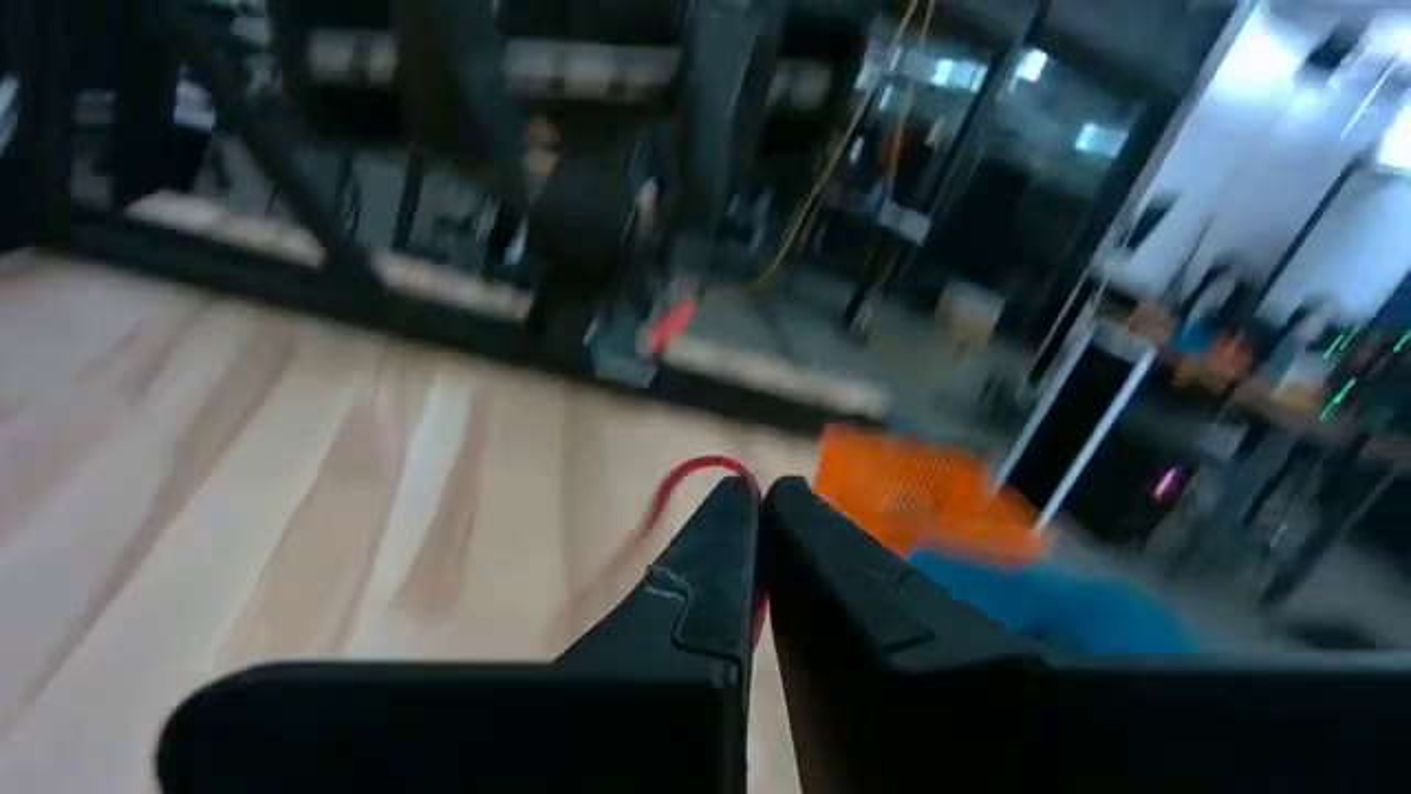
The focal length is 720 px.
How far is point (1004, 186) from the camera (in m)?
4.166
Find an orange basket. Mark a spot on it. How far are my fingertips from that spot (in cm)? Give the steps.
Where the fingertips would meet: pixel (771, 513), depth ≈ 10.9 cm
Orange basket: pixel (913, 492), depth ≈ 58.8 cm
Forward = object depth - fingertip depth = 58.8 - 10.9 = 47.9 cm
Right of the fingertips ≈ 16.3 cm
Down from the fingertips ≈ 6.5 cm
Straight-line distance = √(forward² + right² + down²) = √(47.9² + 16.3² + 6.5²) = 51.0 cm
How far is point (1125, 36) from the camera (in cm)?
386.3
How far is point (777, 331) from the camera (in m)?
4.017
